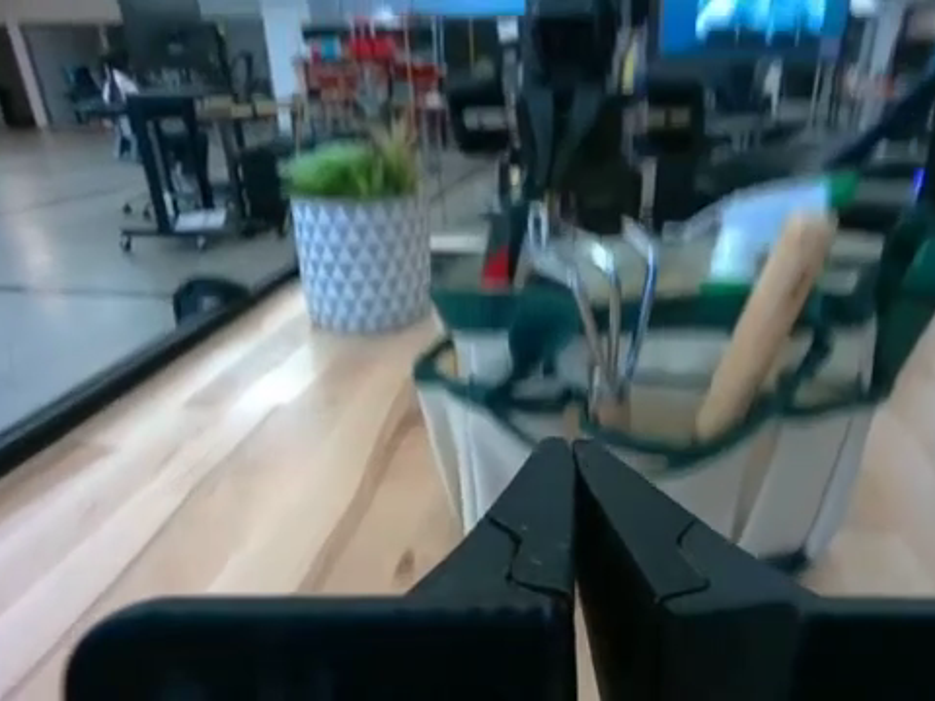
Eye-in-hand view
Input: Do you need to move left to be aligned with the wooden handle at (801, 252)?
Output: No
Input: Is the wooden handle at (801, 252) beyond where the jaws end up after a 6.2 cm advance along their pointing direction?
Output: Yes
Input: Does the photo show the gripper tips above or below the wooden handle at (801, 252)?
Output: Below
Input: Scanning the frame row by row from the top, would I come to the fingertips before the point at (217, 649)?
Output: Yes
